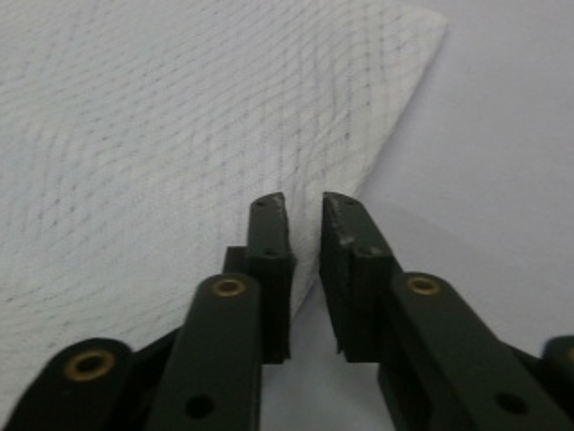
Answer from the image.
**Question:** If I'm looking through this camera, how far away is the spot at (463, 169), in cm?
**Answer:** 12.4

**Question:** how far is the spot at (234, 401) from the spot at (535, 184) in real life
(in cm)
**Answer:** 11.4

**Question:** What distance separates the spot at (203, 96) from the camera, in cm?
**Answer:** 13.9

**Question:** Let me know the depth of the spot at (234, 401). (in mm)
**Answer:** 47

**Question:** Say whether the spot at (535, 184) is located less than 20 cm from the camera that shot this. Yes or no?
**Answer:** yes

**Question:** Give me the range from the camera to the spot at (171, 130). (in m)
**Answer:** 0.131

